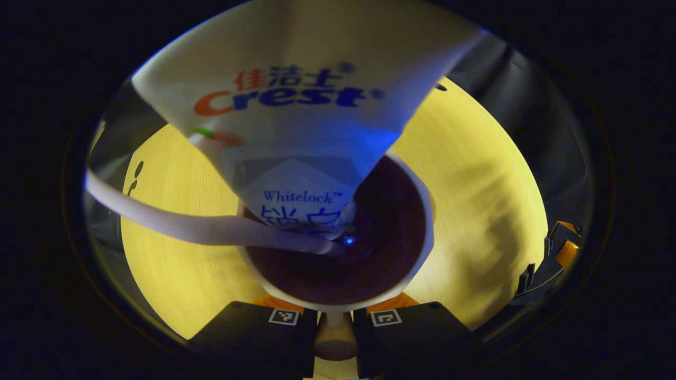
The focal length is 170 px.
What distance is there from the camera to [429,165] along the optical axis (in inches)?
8.52

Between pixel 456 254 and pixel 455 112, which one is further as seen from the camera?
pixel 455 112

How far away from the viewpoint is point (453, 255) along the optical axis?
17.0cm

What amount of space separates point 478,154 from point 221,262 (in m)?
0.46

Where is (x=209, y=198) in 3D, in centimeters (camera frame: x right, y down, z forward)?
(-18.6, 0.6, 19.7)

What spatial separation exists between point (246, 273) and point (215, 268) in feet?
0.17

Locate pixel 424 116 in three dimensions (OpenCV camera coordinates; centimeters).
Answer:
(16.6, -16.8, 25.6)

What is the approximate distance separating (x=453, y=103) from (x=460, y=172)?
24.6 centimetres

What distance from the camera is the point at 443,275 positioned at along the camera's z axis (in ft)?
0.53

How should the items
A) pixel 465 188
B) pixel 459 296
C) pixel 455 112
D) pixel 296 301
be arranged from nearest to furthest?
pixel 296 301
pixel 459 296
pixel 465 188
pixel 455 112

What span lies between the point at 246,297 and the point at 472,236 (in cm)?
31.9

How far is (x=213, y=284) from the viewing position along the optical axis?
152mm

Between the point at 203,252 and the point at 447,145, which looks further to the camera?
the point at 447,145

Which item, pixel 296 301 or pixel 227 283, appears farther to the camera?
pixel 227 283

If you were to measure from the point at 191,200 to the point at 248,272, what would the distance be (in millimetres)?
159

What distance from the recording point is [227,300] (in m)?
0.15

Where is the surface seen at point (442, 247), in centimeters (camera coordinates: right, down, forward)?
(13.5, 7.7, 17.5)

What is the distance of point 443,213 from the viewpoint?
0.19 metres

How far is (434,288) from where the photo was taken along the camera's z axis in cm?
15.6

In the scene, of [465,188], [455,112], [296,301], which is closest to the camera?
[296,301]

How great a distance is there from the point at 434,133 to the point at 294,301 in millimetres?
316

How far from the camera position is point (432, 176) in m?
0.21

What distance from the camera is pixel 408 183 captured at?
7.4cm
